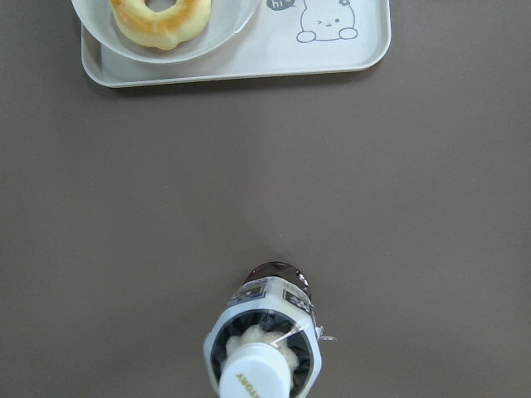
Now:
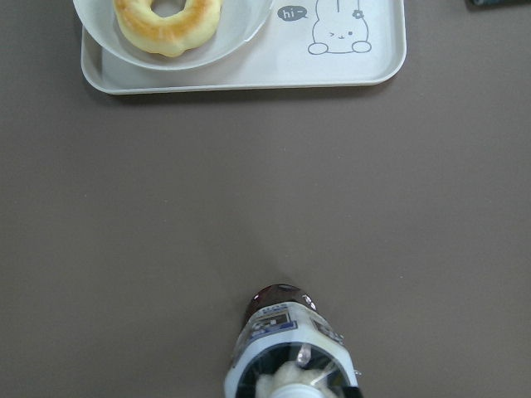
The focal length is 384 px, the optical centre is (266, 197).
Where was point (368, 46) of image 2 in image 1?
[355, 33]
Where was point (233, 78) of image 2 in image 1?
[226, 68]
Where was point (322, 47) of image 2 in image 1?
[310, 35]
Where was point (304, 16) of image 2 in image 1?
[292, 5]
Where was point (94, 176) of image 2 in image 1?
[98, 165]
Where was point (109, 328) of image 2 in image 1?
[118, 306]
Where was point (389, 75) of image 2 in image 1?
[375, 60]
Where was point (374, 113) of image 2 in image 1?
[361, 97]
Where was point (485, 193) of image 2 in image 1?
[468, 172]
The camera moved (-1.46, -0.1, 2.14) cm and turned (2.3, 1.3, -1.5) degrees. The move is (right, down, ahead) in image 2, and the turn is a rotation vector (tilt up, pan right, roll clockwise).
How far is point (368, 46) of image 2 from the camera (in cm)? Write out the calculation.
Same point in image 1: (355, 33)
Lens distortion: small
With the camera's turn undone = (355, 33) rotated by (-2.3, -1.3, 1.5) degrees = (348, 54)
Parallax in x = 348 - 368 = -20 px
Pixels from centre = 348 - 266 = 82 px
Depth = (focal length * move right - pixels from centre * move ahead) / parallax = (384 * (-1.46) - 82 * 2.14) / (-20) = (-560.64 - 175.48) / (-20) = -736.12 / (-20) = 36.8 cm
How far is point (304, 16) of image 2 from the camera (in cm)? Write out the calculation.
Same point in image 1: (292, 5)
Lens distortion: small
With the camera's turn undone = (292, 5) rotated by (-2.3, -1.3, 1.5) degrees = (288, 25)
Parallax in x = 288 - 304 = -16 px
Pixels from centre = 288 - 266 = 22 px
Depth = (focal length * move right - pixels from centre * move ahead) / parallax = (384 * (-1.46) - 22 * 2.14) / (-16) = (-560.64 - 47.08) / (-16) = -607.72 / (-16) = 38.0 cm
